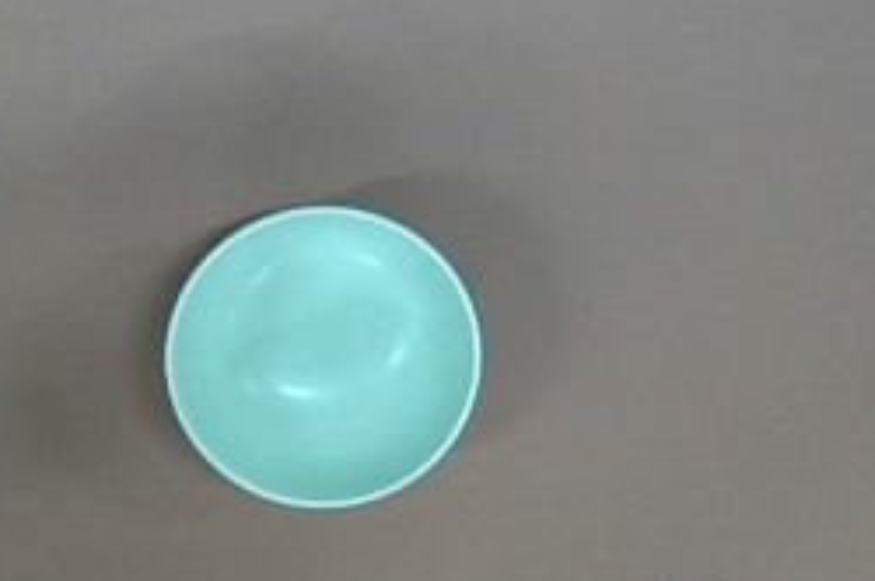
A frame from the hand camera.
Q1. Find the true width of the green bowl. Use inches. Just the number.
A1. 5

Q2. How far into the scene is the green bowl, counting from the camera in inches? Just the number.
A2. 24

